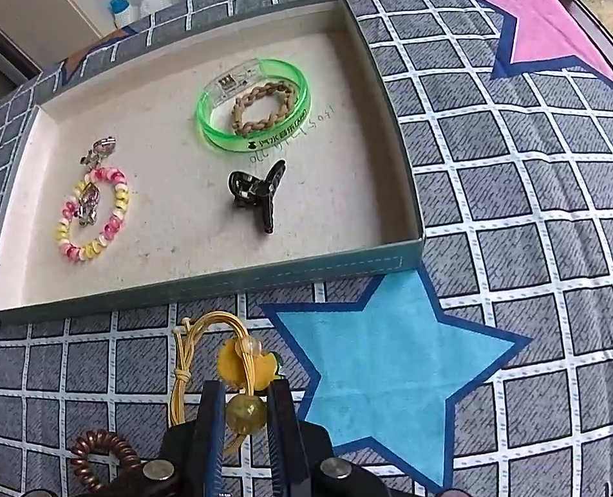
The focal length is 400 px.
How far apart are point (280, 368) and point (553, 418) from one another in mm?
144

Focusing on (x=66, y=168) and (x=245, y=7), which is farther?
(x=245, y=7)

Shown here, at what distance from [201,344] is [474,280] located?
0.150 m

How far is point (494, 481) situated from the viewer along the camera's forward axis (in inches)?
5.92

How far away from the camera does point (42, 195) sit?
283 millimetres

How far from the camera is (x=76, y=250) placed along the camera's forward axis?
24.0 centimetres

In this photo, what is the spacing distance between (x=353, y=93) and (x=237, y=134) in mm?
82

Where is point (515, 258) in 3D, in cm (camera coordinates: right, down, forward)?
(11.2, 0.2, 19.1)

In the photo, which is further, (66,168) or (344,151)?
(66,168)

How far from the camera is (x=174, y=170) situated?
0.829ft

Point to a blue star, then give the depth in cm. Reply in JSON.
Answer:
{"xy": [387, 377], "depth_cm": 18.2}

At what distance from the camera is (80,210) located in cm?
24.6

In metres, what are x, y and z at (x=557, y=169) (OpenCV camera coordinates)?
(0.156, -0.052, 0.205)

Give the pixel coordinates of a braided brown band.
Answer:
(262, 108)

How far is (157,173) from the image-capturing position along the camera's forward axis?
0.256 meters

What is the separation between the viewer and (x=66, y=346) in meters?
0.223

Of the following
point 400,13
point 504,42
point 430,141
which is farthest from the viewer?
point 400,13

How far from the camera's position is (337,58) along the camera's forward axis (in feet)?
0.874

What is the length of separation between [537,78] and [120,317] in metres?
0.331

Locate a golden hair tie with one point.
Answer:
(202,357)
